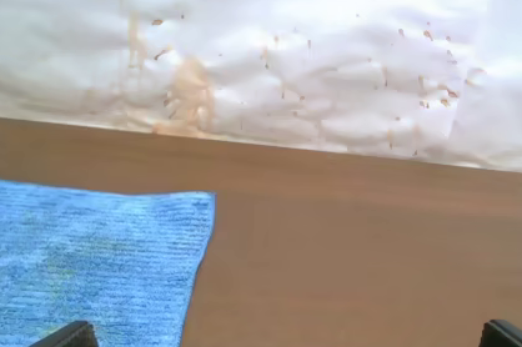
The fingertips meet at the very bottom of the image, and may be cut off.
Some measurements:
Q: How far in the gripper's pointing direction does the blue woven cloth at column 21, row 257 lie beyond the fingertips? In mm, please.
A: 203 mm in the pointing direction.
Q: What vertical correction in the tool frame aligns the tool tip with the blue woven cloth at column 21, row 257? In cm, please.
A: It's 13.0 cm down in the gripper's frame.
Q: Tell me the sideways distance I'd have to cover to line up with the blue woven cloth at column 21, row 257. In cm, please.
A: 23.7 cm left, roughly.
